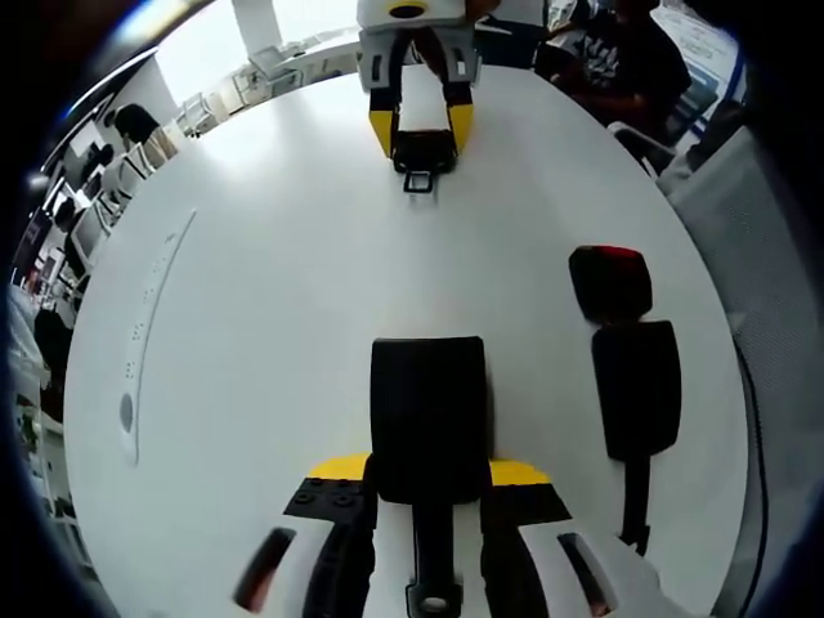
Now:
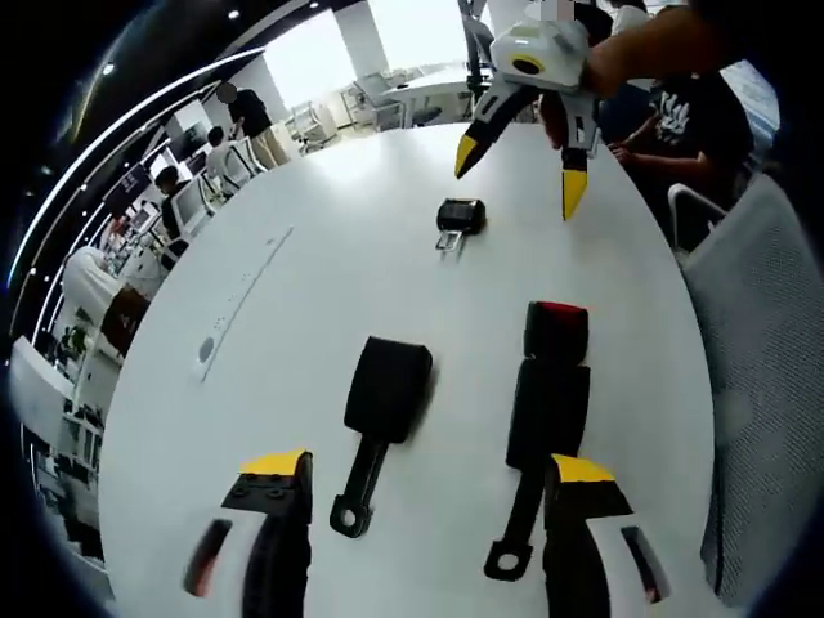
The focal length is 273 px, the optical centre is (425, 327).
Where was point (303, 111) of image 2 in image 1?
[194, 104]
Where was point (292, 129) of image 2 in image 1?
[184, 125]
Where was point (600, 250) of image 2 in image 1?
[602, 184]
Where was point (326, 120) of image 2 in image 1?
[217, 108]
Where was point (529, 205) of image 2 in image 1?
[507, 137]
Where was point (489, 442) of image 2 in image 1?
[586, 440]
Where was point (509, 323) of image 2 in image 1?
[554, 279]
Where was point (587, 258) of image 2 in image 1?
[595, 193]
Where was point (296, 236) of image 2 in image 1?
[202, 220]
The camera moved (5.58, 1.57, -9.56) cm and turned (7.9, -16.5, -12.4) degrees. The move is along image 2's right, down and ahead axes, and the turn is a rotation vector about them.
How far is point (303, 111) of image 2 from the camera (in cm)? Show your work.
Match in image 1: (194, 104)
Lens distortion: too large to triangulate
Estimated depth ≈ 286.7 cm
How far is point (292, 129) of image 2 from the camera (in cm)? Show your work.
Match in image 1: (184, 125)
Lens distortion: too large to triangulate
Estimated depth ≈ 288.8 cm
